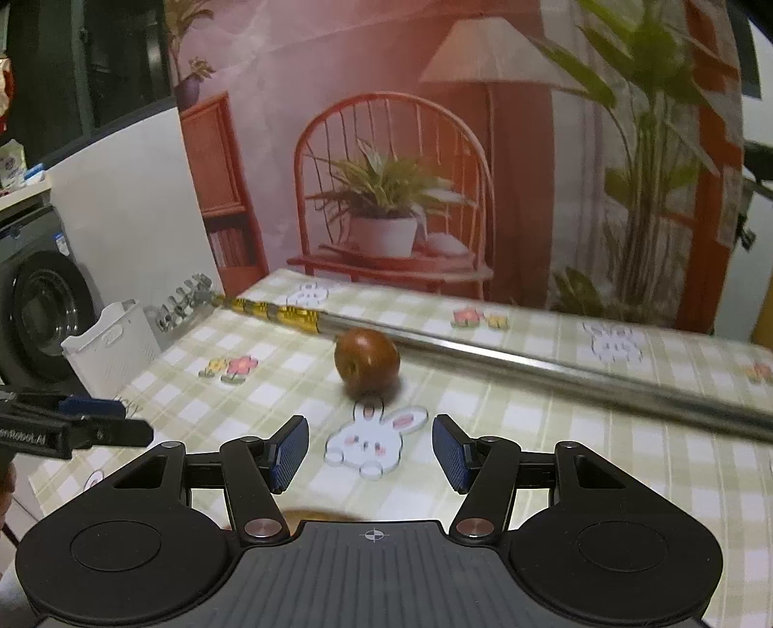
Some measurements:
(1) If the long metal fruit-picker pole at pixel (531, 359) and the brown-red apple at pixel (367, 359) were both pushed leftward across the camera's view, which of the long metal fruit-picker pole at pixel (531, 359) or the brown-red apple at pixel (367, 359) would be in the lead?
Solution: The brown-red apple
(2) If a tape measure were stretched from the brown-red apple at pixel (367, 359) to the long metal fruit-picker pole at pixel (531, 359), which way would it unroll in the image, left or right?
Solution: Right
